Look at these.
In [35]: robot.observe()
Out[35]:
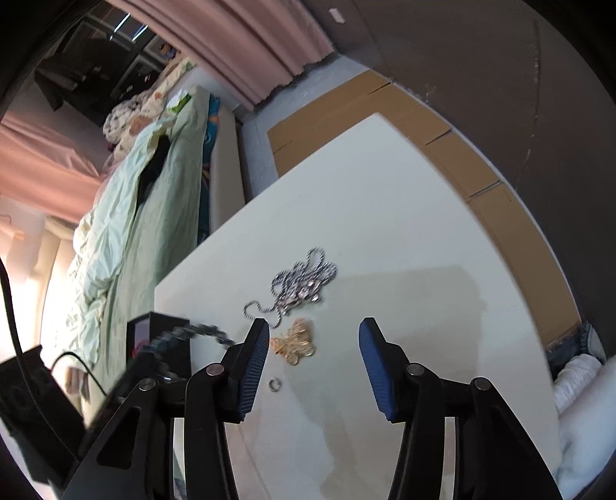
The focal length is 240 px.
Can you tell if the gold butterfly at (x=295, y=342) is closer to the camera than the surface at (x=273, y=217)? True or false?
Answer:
true
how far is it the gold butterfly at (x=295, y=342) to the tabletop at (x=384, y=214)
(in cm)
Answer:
12.7 cm
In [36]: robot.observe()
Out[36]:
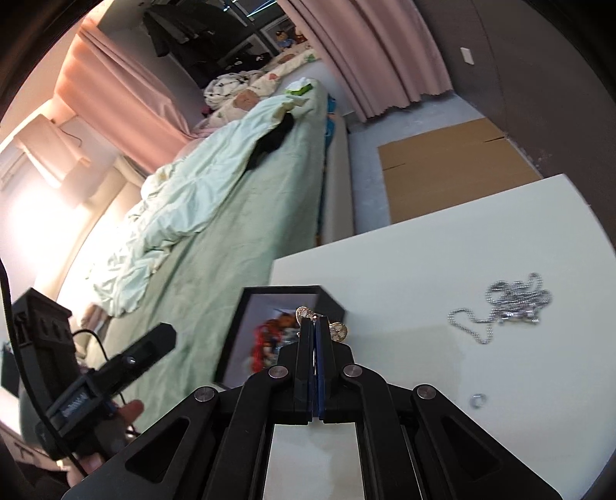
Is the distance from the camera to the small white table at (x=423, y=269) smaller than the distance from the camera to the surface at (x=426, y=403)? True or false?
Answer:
false
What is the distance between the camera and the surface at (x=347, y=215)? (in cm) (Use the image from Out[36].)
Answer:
76.9 cm
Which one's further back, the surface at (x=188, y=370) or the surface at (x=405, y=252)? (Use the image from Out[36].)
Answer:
the surface at (x=188, y=370)
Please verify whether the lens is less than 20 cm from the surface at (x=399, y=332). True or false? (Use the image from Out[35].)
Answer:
true
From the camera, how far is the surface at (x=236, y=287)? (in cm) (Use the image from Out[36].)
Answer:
37.8 cm
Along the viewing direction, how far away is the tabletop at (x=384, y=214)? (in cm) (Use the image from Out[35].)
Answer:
17.9 cm
